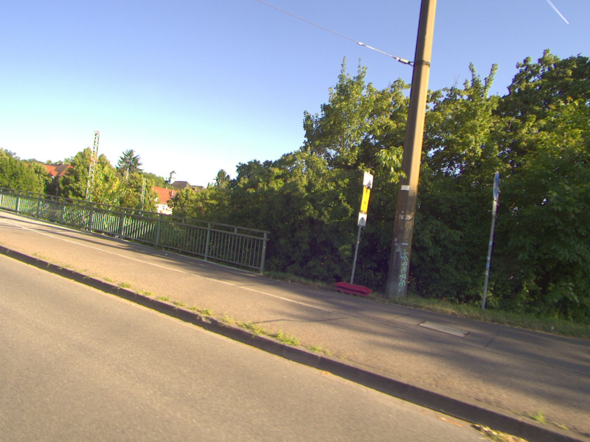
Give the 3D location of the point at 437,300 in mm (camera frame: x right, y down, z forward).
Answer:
(3535, 1906, 8931)

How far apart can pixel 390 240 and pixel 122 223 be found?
1230 cm

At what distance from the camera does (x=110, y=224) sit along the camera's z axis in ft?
52.5

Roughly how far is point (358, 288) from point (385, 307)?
3.28 feet

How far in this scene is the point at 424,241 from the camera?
30.0ft

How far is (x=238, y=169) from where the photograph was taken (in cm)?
1467

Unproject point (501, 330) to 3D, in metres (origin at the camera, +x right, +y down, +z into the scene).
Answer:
(3.96, 2.02, 6.89)

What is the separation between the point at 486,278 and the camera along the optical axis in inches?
349

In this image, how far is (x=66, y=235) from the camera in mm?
13291

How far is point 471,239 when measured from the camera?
9767mm

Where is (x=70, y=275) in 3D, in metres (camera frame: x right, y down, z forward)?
(-4.43, 1.03, 7.23)

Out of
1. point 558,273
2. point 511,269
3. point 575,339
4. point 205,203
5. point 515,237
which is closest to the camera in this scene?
point 575,339

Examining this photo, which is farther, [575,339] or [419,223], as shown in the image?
[419,223]

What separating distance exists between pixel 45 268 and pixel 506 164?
38.4 feet

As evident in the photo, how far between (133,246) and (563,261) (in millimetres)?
12971

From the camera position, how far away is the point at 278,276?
32.8 feet

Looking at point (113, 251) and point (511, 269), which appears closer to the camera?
point (511, 269)

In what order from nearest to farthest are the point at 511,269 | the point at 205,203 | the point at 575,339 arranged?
the point at 575,339 < the point at 511,269 < the point at 205,203

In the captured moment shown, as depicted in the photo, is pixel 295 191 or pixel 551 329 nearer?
pixel 551 329

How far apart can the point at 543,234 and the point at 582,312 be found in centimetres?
239

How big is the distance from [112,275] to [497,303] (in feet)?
29.5

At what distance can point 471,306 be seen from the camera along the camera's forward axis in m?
9.03

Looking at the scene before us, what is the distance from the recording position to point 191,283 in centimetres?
770
